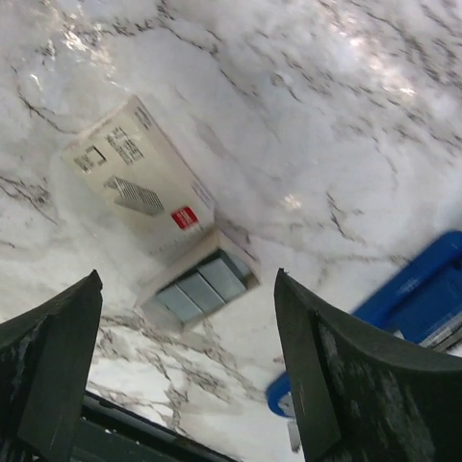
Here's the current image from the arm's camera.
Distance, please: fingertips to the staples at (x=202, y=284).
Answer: ~2.3 cm
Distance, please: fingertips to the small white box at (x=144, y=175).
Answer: ~4.5 cm
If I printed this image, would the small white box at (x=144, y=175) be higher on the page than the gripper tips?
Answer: yes
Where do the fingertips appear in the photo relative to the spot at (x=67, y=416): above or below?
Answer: above
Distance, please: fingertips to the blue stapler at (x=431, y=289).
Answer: ~10.9 cm
